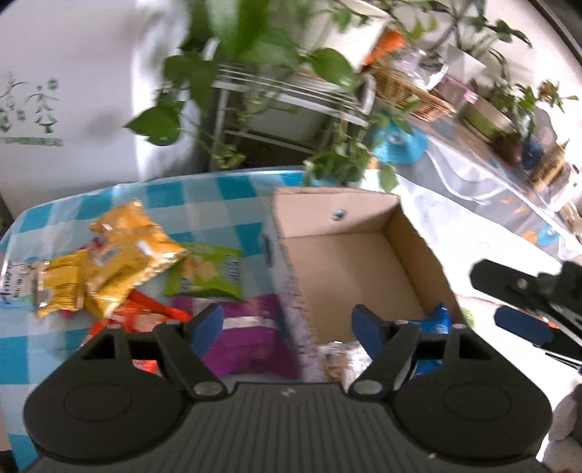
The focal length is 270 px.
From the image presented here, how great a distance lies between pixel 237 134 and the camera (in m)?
0.592

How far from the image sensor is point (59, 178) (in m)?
0.351

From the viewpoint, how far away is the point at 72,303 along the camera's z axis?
196mm

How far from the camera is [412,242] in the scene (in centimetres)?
34.0

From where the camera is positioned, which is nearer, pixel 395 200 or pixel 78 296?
pixel 78 296

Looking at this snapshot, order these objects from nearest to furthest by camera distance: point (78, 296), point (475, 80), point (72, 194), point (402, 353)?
point (402, 353)
point (78, 296)
point (72, 194)
point (475, 80)

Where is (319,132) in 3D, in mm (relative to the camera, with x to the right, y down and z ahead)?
(73, -256, 586)

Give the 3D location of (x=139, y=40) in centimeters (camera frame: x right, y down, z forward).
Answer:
(-16.6, -22.8, 20.3)

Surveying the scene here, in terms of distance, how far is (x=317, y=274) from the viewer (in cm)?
31.7

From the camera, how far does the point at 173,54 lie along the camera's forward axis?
0.983 feet

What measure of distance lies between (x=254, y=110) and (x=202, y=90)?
0.225 ft

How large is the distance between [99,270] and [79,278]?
0.029 m

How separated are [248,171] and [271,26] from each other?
0.273 m

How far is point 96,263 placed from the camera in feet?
0.711

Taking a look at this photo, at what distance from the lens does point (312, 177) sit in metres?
0.369

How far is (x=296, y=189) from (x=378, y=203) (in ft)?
0.407

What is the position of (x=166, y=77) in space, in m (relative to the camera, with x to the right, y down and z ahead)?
(-0.168, -0.232, 0.298)

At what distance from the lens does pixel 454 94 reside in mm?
513

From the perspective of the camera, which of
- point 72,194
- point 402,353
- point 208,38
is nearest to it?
point 402,353

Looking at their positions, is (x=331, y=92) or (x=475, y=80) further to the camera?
(x=475, y=80)

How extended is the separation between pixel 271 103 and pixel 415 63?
28.7 centimetres

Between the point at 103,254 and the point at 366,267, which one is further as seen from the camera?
the point at 366,267

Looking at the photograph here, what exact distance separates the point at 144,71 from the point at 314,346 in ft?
1.167
